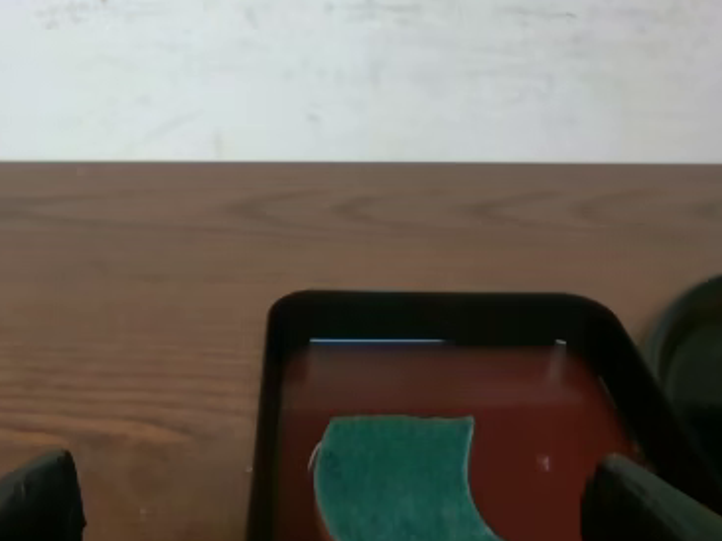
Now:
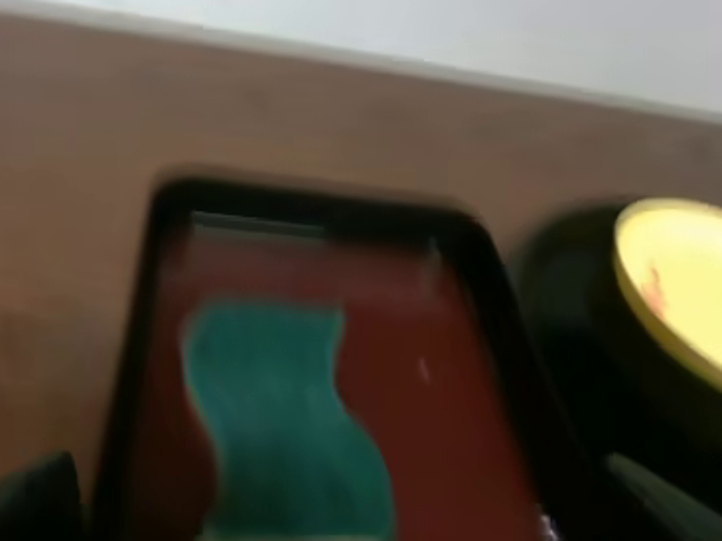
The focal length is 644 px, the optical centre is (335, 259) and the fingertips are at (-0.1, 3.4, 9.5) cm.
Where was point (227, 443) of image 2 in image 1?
out of view
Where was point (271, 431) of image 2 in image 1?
out of view
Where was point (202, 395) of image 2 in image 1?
[336, 527]
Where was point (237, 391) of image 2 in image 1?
[371, 517]
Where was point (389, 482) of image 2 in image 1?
out of view
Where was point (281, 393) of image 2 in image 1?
[416, 513]
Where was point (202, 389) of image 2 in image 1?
[335, 520]
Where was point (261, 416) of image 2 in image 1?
out of view
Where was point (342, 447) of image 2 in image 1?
out of view
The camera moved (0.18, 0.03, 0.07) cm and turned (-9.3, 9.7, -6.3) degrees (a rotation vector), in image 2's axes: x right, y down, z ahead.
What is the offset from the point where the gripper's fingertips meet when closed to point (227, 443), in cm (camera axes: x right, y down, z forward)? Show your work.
Match in image 1: out of view, so can't triangulate
Estimated depth ≈ 25.7 cm
Right of the camera = (x − centre x) × depth ÷ focal length = (227 − 335) × 25.7 ÷ 644 = -4.3 cm
Down from the camera = (y − centre y) × depth ÷ focal length = (443 − 259) × 25.7 ÷ 644 = 7.3 cm
From the fingertips = (right, down, depth) − fingertips = (-4.3, 7.3, 25.7) − (-0.1, 3.4, 9.5) = (-4.2, 3.9, 16.2) cm
Between the fingers? no
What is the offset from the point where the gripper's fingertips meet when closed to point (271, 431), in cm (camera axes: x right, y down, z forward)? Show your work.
Match in image 1: out of view, so can't triangulate
Estimated depth ≈ 26.3 cm
Right of the camera = (x − centre x) × depth ÷ focal length = (271 − 335) × 26.3 ÷ 644 = -2.6 cm
Down from the camera = (y − centre y) × depth ÷ focal length = (431 − 259) × 26.3 ÷ 644 = 7.0 cm
From the fingertips = (right, down, depth) − fingertips = (-2.6, 7.0, 26.3) − (-0.1, 3.4, 9.5) = (-2.5, 3.6, 16.8) cm
Between the fingers? no
